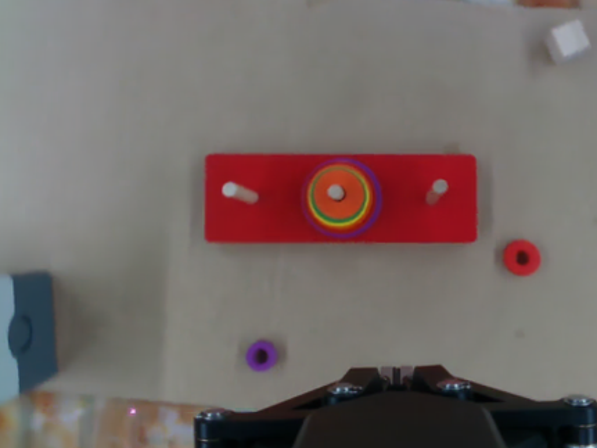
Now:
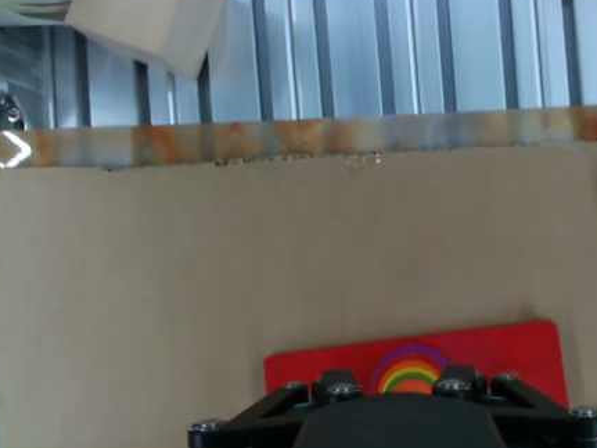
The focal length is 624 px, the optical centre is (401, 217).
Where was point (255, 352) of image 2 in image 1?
[196, 154]
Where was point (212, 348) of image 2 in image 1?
[157, 147]
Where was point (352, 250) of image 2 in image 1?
[300, 74]
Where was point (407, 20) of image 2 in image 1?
out of view
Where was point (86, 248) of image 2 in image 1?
[48, 40]
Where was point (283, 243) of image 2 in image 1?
[236, 60]
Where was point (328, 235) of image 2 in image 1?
[280, 58]
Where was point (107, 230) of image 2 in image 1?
[70, 26]
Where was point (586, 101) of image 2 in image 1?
out of view
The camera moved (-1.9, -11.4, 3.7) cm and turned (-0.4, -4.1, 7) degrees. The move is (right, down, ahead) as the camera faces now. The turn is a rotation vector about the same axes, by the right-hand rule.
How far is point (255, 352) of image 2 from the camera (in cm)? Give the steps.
In image 1: (196, 154)
Lens distortion: small
Without the rotation = (196, 154) rotated by (0.4, 4.1, -7) degrees = (238, 173)
Shift in y = 173 − 352 = -179 px
Pixels from centre = 173 − 217 = -44 px
Depth = (focal length × move down − pixels from centre × move ahead) ÷ shift = (624 × (-11.4) − (-44) × 3.7) ÷ (-179) = (-7113.6 − (-162.8)) ÷ (-179) = -6950.8 ÷ (-179) = 38.8 cm
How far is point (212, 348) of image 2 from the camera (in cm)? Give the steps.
In image 1: (157, 147)
Lens distortion: small
Without the rotation = (157, 147) rotated by (0.4, 4.1, -7) degrees = (200, 171)
Shift in y = 171 − 348 = -177 px
Pixels from centre = 171 − 217 = -46 px
Depth = (focal length × move down − pixels from centre × move ahead) ÷ shift = (624 × (-11.4) − (-46) × 3.7) ÷ (-177) = (-7113.6 − (-170.2)) ÷ (-177) = -6943.4 ÷ (-177) = 39.2 cm
